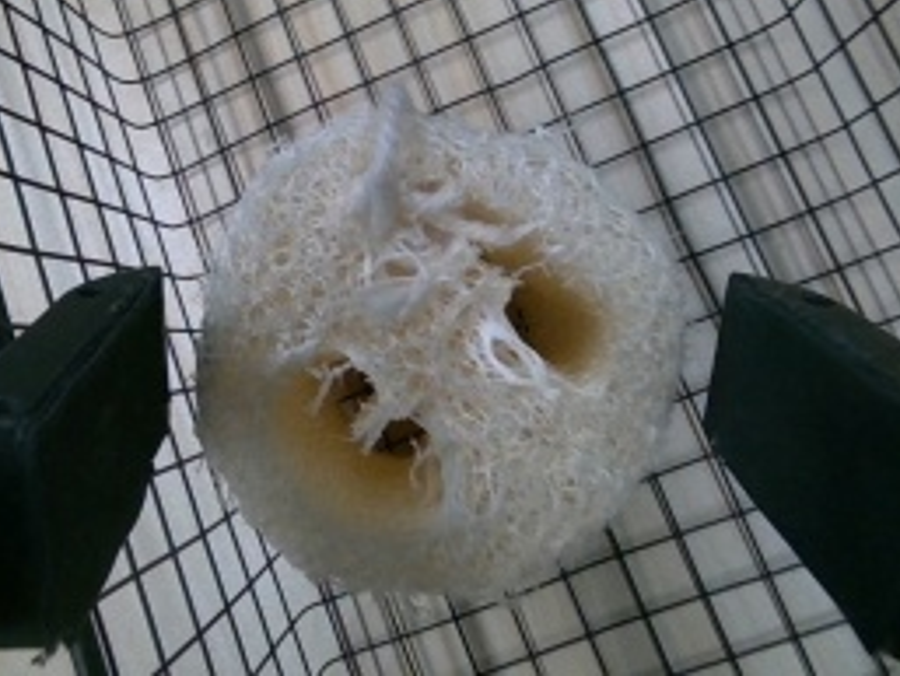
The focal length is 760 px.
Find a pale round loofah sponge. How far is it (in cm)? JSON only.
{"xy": [439, 355], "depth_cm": 9.1}
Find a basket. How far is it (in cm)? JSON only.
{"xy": [789, 19], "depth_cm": 16.4}
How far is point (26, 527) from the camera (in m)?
0.07
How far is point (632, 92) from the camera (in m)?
0.17
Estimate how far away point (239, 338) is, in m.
0.09
